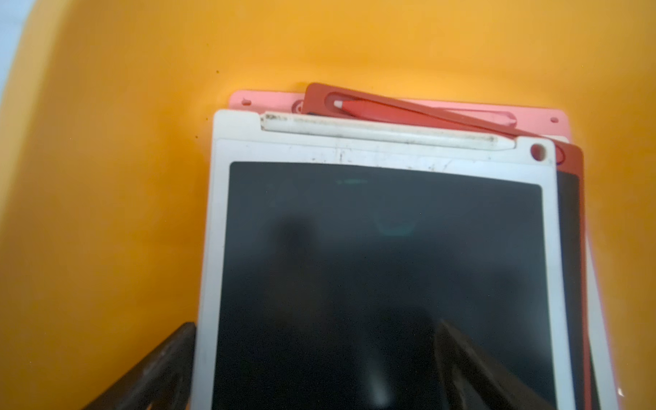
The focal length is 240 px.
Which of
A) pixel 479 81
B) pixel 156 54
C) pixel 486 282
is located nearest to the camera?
pixel 156 54

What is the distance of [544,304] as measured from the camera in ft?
0.360

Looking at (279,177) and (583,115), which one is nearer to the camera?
(279,177)

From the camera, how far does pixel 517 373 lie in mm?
104

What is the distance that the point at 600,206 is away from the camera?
13.2 centimetres

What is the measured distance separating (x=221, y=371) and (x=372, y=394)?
0.193ft

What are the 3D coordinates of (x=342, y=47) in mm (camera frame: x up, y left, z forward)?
(72, -7, 117)

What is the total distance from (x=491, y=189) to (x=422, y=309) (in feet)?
0.191

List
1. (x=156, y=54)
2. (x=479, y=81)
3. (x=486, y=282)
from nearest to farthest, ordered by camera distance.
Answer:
(x=156, y=54)
(x=486, y=282)
(x=479, y=81)

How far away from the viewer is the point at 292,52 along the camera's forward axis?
11.4cm

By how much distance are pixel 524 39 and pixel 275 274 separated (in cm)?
15.6

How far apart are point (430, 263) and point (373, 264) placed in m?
0.025

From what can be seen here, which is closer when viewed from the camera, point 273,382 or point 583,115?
point 273,382

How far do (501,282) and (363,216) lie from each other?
65 millimetres

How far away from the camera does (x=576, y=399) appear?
10.8 cm

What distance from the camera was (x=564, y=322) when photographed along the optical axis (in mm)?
111

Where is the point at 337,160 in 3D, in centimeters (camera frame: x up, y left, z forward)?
(1.8, -0.4, 10.4)

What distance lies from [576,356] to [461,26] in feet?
0.480

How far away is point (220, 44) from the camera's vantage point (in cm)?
10.0

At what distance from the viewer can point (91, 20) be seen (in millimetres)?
71

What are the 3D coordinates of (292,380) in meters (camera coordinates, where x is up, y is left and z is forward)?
(-0.063, 0.014, 0.094)

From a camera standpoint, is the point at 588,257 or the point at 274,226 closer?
the point at 274,226

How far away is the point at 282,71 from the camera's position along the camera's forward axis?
0.116m
